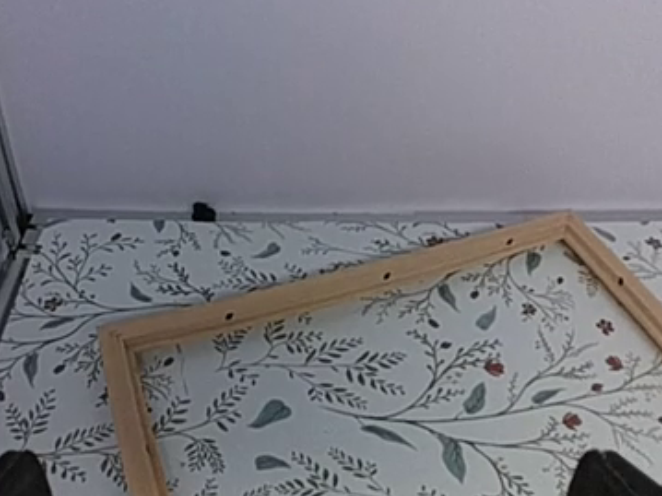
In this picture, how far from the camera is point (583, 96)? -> about 0.549 metres
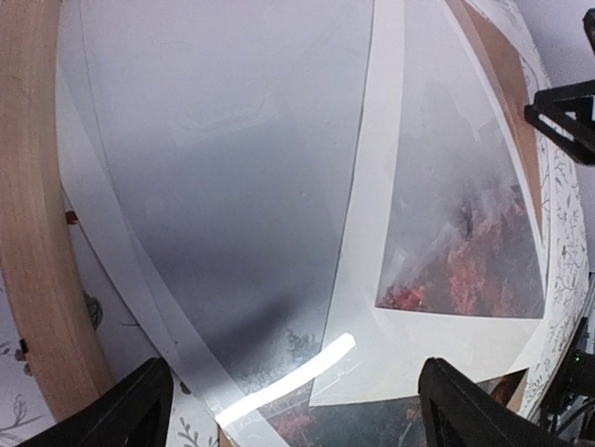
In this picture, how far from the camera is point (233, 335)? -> about 0.118 metres
